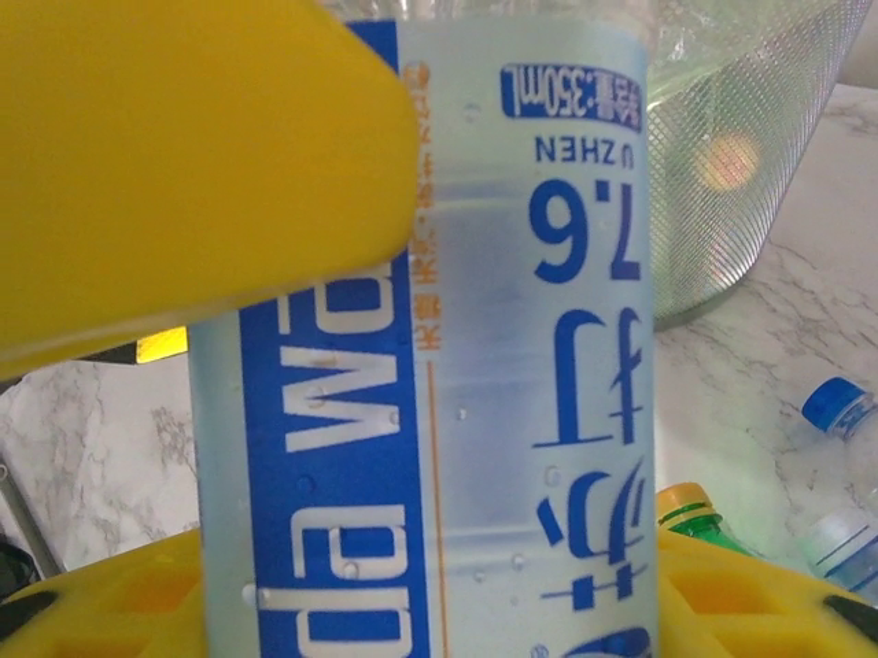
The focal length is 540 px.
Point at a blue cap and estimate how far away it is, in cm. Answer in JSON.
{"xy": [833, 396], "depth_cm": 29.0}
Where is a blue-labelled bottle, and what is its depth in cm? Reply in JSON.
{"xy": [425, 425], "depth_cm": 5.4}
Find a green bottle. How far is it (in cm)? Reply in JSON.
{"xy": [683, 507], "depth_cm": 26.8}
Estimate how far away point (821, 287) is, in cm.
36.3
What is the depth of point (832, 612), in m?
0.06
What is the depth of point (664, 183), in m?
0.27
